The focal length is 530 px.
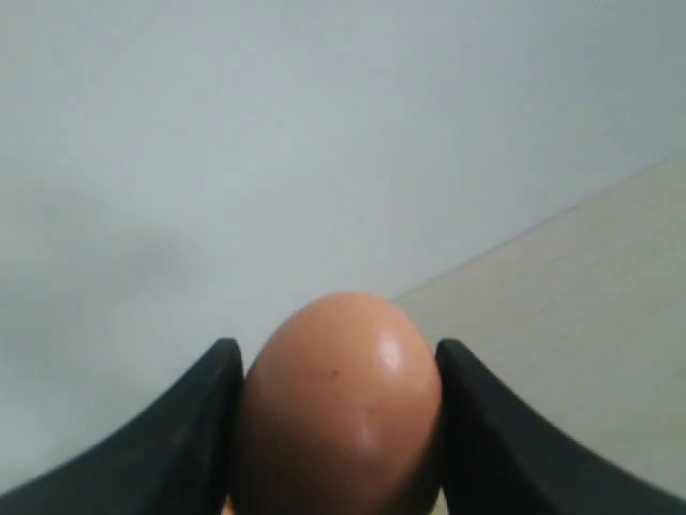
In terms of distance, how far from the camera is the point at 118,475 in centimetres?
6.8

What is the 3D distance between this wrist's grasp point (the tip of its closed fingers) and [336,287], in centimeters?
40.7

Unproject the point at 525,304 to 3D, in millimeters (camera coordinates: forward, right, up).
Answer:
(454, 158, -58)

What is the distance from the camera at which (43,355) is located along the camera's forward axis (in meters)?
0.51

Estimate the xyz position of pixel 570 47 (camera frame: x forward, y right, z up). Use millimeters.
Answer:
(464, 200, 164)

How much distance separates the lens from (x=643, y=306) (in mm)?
395

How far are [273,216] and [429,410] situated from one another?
39.8 centimetres

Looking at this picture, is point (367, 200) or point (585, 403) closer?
point (585, 403)

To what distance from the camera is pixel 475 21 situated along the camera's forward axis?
441 millimetres

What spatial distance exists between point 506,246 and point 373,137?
0.598 ft

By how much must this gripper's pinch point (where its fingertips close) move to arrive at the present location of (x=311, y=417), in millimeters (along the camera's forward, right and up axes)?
(-26, -5, -1)

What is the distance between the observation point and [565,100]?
48.3 centimetres

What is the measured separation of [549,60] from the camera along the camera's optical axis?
1.527ft

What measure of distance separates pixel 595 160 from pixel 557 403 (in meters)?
0.26

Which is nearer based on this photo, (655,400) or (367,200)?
(655,400)

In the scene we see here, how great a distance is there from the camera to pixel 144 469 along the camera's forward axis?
0.07 meters

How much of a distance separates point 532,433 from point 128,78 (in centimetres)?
41.9

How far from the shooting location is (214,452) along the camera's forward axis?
0.10m

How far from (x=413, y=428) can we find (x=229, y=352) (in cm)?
3.9

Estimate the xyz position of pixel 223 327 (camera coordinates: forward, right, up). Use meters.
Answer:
(0.527, -0.117, -0.091)

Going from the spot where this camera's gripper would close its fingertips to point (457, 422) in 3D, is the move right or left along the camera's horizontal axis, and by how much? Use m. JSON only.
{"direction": "right", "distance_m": 0.022}

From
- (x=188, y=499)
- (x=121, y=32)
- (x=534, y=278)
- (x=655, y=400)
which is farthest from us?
(x=534, y=278)

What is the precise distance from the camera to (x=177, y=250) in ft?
1.59

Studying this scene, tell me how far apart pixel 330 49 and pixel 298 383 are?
0.38m

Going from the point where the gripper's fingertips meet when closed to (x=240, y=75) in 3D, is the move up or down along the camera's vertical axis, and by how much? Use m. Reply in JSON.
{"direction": "up", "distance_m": 0.162}

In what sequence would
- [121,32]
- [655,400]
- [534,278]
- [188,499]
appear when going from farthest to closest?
1. [534,278]
2. [121,32]
3. [655,400]
4. [188,499]
